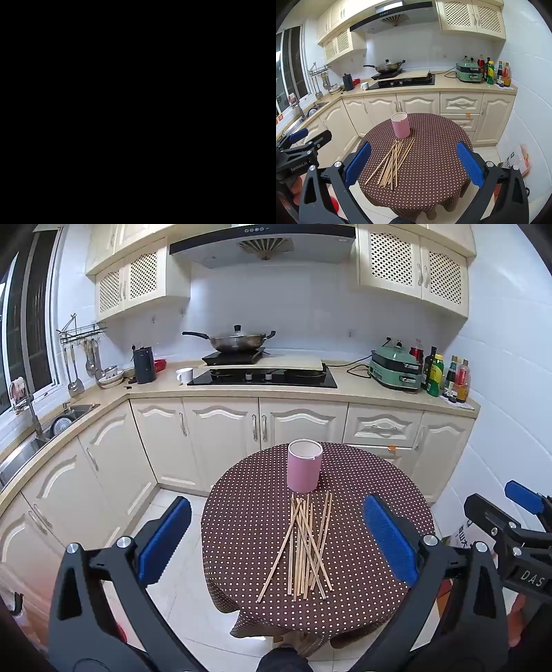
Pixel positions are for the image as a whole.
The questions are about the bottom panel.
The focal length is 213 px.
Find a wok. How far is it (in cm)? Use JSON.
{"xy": [238, 339], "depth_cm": 97.6}
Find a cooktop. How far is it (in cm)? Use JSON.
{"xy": [261, 377], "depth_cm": 100.3}
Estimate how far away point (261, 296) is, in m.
1.15
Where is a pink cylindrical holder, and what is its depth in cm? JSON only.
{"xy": [304, 471], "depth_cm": 46.6}
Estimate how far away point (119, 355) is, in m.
1.34
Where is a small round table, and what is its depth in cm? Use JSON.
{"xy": [362, 603], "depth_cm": 25.5}
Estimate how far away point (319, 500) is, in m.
0.48
